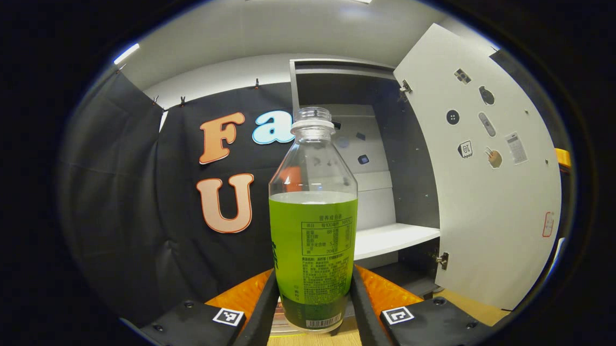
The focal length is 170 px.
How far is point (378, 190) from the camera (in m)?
0.636
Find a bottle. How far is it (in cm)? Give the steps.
Position in the image: (312, 185)
Opposite edges: (270, 219), (356, 219)
Size in pixels = 356 - 270 = 86 px
Real size ≈ 5.3 cm
Depth = focal length × real size / size in pixels = 170 × 5.3 / 86 = 10.5 cm
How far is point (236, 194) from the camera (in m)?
0.734
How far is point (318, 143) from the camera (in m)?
0.110
